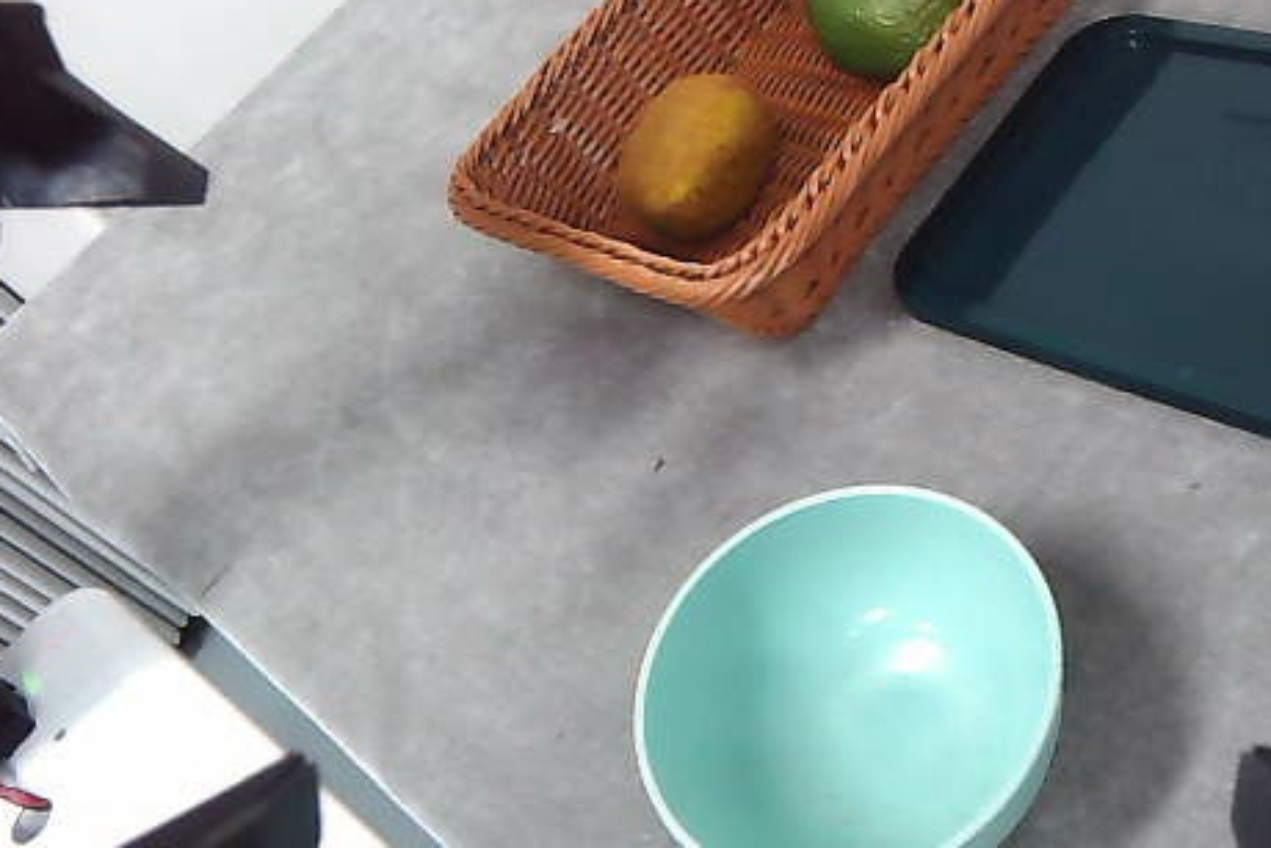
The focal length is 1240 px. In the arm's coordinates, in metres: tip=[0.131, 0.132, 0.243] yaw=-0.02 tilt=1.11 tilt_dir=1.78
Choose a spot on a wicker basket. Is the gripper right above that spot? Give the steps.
Wicker basket: at (783, 244)
Spot straight below the gripper: below the picture
Gap right in the picture ≈ -0.066 m
Gap up in the picture ≈ 0.281 m
Picture right, in the arm's axes = (cos(yaw), sin(yaw)) = (cos(-0.02), sin(-0.02)) = (1.000, -0.020)
Picture up, in the arm's axes = (-sin(yaw), cos(yaw)) = (0.020, 1.000)
Move = gap right · picture right + gap up · picture up = -0.066 · (1.000, -0.020) + 0.281 · (0.020, 1.000) = (-0.060, 0.282) m
Goal = tip + move = (0.131, 0.132) + (-0.060, 0.282) = (0.071, 0.414) m
Distance to move = √((-0.060)² + 0.282²) = 0.288 m
Lined up (within 0.02 m)? 0.288 ≥ 0.02, so no
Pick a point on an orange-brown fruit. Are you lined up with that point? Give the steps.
Orange-brown fruit: at (692, 156)
Spot straight below the gripper: below the picture
Gap right in the picture ≈ -0.105 m
Gap up in the picture ≈ 0.353 m
Picture right, in the arm's axes = (cos(yaw), sin(yaw)) = (cos(-0.02), sin(-0.02)) = (1.000, -0.020)
Picture up, in the arm's axes = (-sin(yaw), cos(yaw)) = (0.020, 1.000)
Move = gap right · picture right + gap up · picture up = -0.105 · (1.000, -0.020) + 0.353 · (0.020, 1.000) = (-0.098, 0.355) m
Goal = tip + move = (0.131, 0.132) + (-0.098, 0.355) = (0.033, 0.487) m
Distance to move = √((-0.098)² + 0.355²) = 0.368 m
Lined up (within 0.02 m)? 0.368 ≥ 0.02, so no
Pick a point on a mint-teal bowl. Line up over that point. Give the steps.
Mint-teal bowl: at (849, 694)
Spot straight below the gripper: below the picture
Gap right in the picture ≈ -0.071 m
Gap up in the picture ≈ 0.142 m
Picture right, in the arm's axes = (cos(yaw), sin(yaw)) = (cos(-0.02), sin(-0.02)) = (1.000, -0.020)
Picture up, in the arm's axes = (-sin(yaw), cos(yaw)) = (0.020, 1.000)
Move = gap right · picture right + gap up · picture up = -0.071 · (1.000, -0.020) + 0.142 · (0.020, 1.000) = (-0.068, 0.143) m
Goal = tip + move = (0.131, 0.132) + (-0.068, 0.143) = (0.063, 0.275) m
Distance to move = √((-0.068)² + 0.143²) = 0.158 m
Lined up before moving (within 0.02 m)? 0.158 ≥ 0.02, so no
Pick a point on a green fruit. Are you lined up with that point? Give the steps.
Green fruit: at (893, 6)
Spot straight below the gripper: below the picture
Gap right in the picture ≈ -0.019 m
Gap up in the picture ≈ 0.405 m
Picture right, in the arm's axes = (cos(yaw), sin(yaw)) = (cos(-0.02), sin(-0.02)) = (1.000, -0.020)
Picture up, in the arm's axes = (-sin(yaw), cos(yaw)) = (0.020, 1.000)
Move = gap right · picture right + gap up · picture up = -0.019 · (1.000, -0.020) + 0.405 · (0.020, 1.000) = (-0.011, 0.405) m
Goal = tip + move = (0.131, 0.132) + (-0.011, 0.405) = (0.120, 0.537) m
Distance to move = √((-0.011)² + 0.405²) = 0.405 m
Lined up (within 0.02 m)? 0.405 ≥ 0.02, so no
